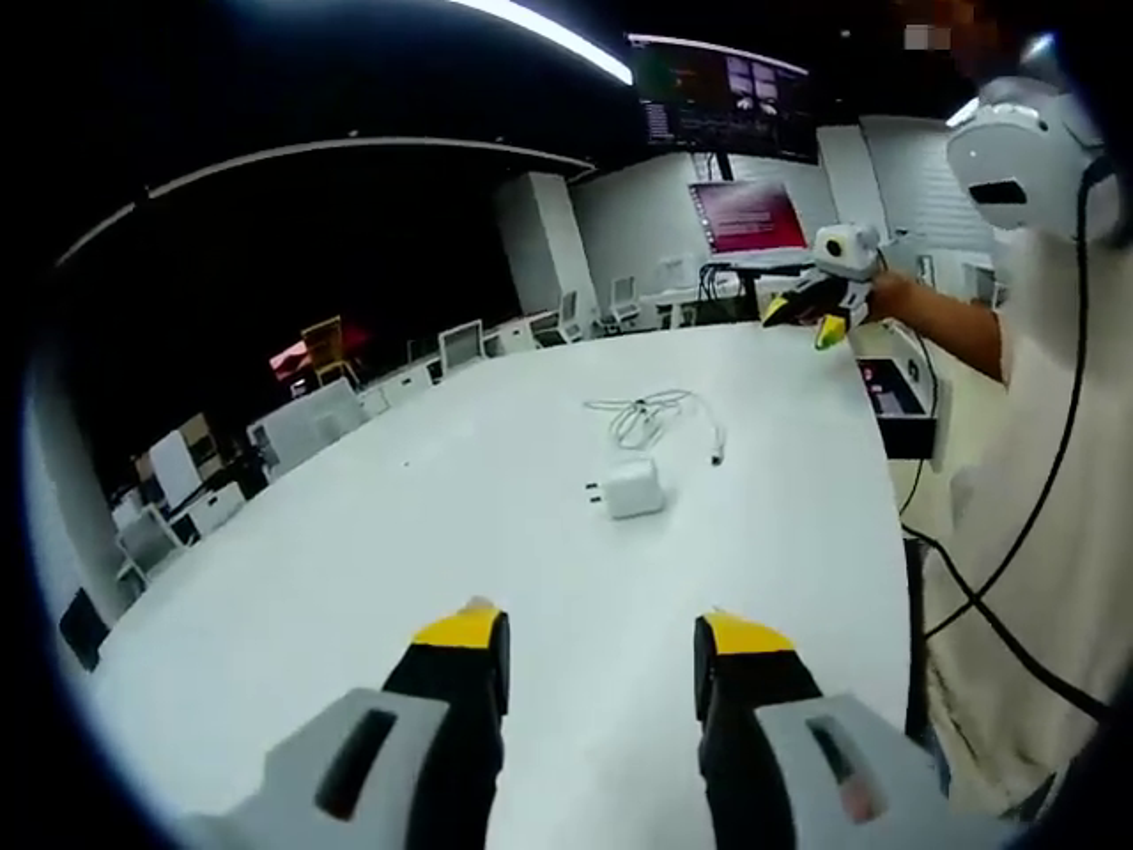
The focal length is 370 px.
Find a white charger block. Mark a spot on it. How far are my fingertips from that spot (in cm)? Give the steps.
Where the fingertips would meet: pixel (586, 580), depth ≈ 12.4 cm
White charger block: pixel (631, 487), depth ≈ 27.0 cm
Forward = object depth - fingertip depth = 27.0 - 12.4 = 14.6 cm
Right of the fingertips ≈ 3.0 cm
Down from the fingertips ≈ -1.3 cm
Straight-line distance = √(forward² + right² + down²) = √(14.6² + 3.0² + (-1.3)²) = 15.0 cm
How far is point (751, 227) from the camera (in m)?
0.834
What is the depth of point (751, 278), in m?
0.938
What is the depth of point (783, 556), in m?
0.198
